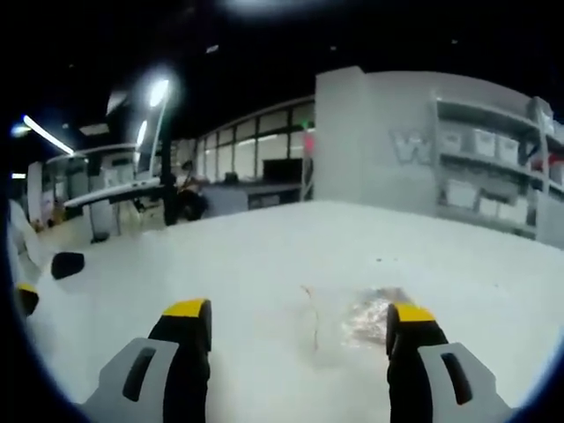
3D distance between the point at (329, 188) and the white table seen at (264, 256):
2.38 metres
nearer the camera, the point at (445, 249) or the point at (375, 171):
the point at (445, 249)
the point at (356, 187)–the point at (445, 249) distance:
2.21 metres
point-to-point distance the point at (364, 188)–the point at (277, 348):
2.50 metres
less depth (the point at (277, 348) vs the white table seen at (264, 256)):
the point at (277, 348)
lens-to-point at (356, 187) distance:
2.43 metres
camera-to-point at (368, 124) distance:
2.17 metres
